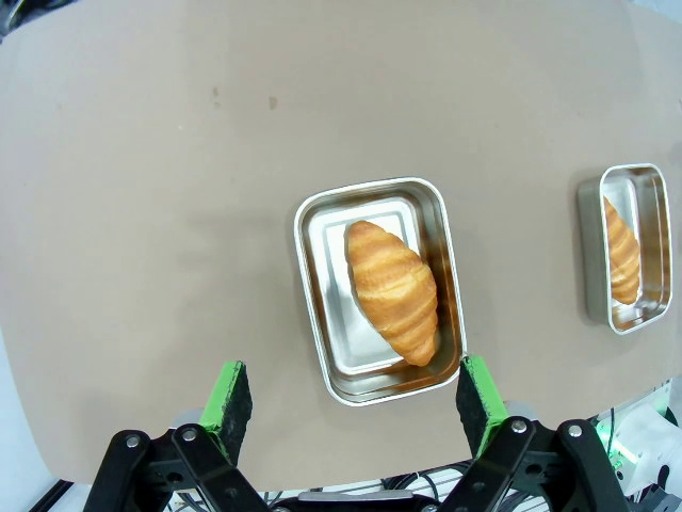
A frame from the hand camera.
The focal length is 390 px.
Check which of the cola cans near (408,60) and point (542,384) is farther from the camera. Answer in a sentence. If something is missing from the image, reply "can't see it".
can't see it
For this image, is the roll near (391,288) less than 27 inches away from the camera? Answer yes or no. If something is missing from the image, reply "can't see it".
yes
Depth estimate for point (169,116), please. Tell me briefly.
Looks like 13.4 inches.
